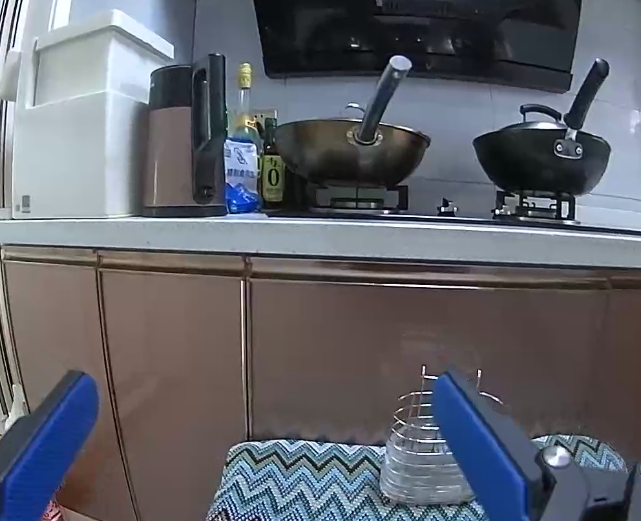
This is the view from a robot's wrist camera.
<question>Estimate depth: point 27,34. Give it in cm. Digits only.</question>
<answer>70.4</answer>
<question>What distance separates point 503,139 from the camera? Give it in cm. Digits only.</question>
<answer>68.2</answer>
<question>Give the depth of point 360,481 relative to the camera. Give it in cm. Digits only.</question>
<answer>48.4</answer>
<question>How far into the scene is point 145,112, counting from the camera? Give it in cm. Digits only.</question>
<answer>62.9</answer>
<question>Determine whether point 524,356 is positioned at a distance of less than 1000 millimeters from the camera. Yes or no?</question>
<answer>Yes.</answer>
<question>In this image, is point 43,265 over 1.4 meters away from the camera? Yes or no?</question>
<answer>No.</answer>
